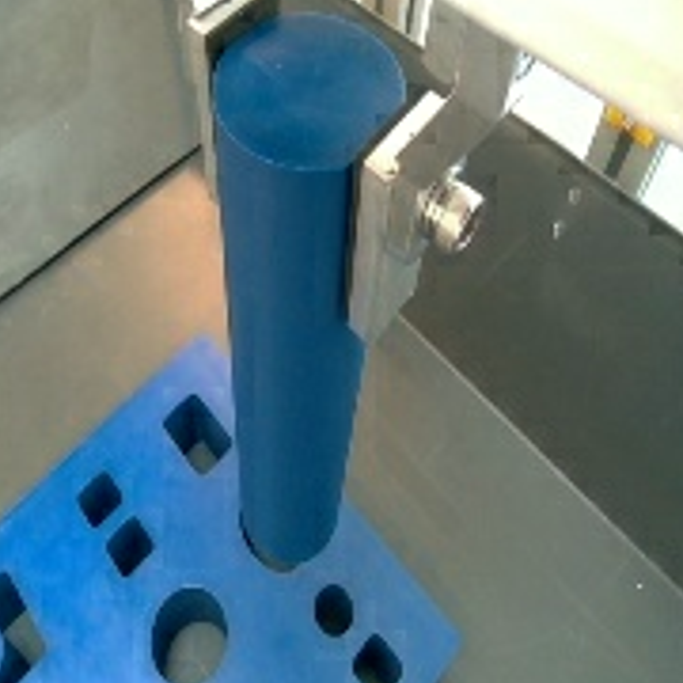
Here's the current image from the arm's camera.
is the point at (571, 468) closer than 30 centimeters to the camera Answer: No.
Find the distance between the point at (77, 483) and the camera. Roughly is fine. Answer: The range from the camera to the point at (77, 483) is 36 centimeters.
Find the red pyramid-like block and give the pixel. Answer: The camera can't see the red pyramid-like block from here.
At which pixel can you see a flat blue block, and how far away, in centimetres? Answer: (407, 650), 33 centimeters
